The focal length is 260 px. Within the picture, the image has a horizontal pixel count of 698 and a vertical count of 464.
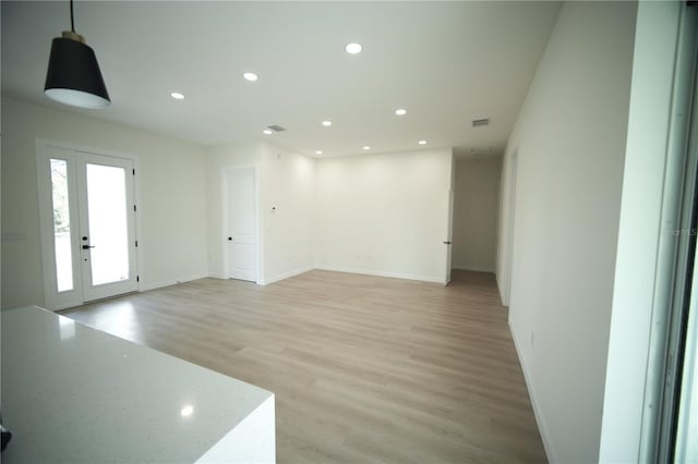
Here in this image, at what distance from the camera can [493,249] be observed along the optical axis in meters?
6.87

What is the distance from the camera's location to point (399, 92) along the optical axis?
3062 millimetres

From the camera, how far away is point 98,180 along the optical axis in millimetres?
4273

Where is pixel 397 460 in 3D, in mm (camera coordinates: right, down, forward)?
(295, 1391, 1604)

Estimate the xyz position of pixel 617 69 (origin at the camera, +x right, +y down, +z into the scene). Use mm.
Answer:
(1057, -641, 1036)

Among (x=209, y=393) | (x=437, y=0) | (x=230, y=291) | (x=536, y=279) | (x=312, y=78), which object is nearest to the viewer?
(x=209, y=393)

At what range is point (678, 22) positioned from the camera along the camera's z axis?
0.87 metres

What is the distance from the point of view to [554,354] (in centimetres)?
165

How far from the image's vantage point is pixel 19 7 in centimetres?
187

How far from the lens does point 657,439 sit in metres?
0.95

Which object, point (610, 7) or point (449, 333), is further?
point (449, 333)

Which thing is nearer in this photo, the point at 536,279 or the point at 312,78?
the point at 536,279

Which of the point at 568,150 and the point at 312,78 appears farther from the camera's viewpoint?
the point at 312,78

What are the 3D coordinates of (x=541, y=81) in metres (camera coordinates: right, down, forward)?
(1.68, -1.32, 2.30)

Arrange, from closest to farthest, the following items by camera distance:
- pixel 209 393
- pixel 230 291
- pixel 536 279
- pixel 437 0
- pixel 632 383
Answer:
1. pixel 209 393
2. pixel 632 383
3. pixel 437 0
4. pixel 536 279
5. pixel 230 291

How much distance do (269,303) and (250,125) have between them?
2.97 meters

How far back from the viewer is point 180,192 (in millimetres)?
5434

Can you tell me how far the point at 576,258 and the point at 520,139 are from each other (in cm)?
241

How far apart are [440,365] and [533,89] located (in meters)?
2.89

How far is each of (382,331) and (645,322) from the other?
2.62 m

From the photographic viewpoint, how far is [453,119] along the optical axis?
3.86m

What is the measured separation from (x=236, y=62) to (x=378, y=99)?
1635mm

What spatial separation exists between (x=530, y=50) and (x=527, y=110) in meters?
0.81
